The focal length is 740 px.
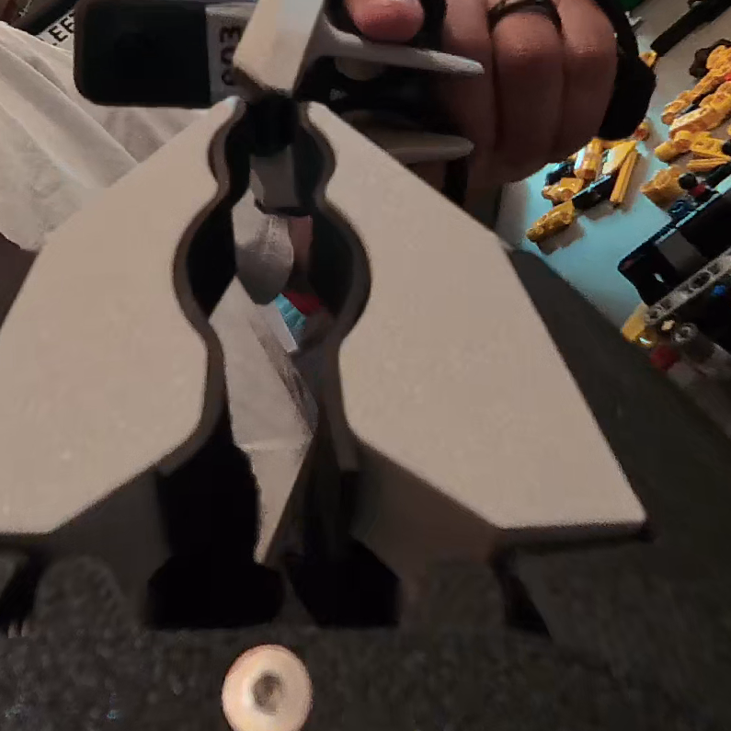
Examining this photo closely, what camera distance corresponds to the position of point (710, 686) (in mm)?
64

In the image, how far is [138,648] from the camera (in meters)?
0.057

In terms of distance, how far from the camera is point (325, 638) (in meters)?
0.059

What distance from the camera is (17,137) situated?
15.36 inches

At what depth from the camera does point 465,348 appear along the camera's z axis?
3.33 inches

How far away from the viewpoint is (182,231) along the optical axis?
9.5 centimetres

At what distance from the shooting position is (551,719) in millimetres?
57

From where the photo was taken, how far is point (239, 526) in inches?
14.65
